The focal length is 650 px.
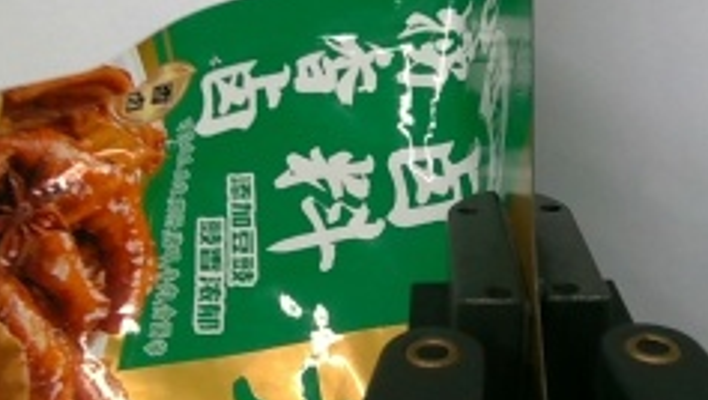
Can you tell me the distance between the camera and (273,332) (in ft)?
0.451

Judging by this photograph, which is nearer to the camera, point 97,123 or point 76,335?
point 76,335

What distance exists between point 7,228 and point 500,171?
5.09 inches

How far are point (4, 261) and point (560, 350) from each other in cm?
14.3

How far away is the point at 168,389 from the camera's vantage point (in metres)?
0.138

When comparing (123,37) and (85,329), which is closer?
(85,329)

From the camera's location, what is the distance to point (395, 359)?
0.070 meters

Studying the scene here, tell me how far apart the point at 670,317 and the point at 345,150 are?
0.080m

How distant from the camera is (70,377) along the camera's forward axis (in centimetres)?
14.6

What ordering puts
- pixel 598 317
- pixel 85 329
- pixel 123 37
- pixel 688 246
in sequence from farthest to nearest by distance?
pixel 123 37 > pixel 85 329 > pixel 688 246 > pixel 598 317

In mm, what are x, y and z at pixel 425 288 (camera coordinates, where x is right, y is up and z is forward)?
(11, -13, 93)

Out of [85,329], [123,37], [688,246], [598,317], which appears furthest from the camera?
[123,37]

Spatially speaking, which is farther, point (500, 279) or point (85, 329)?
point (85, 329)

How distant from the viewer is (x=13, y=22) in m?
0.257

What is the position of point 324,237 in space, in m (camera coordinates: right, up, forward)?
(-0.006, -0.008, 0.144)

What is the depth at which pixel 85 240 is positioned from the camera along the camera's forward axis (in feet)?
0.536

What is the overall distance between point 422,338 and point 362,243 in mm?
67

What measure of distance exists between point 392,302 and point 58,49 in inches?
6.69

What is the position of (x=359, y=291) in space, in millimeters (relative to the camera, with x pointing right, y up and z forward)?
(2, -19, 135)

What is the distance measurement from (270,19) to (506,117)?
9.7 centimetres

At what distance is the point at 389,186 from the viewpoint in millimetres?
144

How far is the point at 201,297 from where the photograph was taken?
5.76 inches

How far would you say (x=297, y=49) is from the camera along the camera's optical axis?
0.562ft
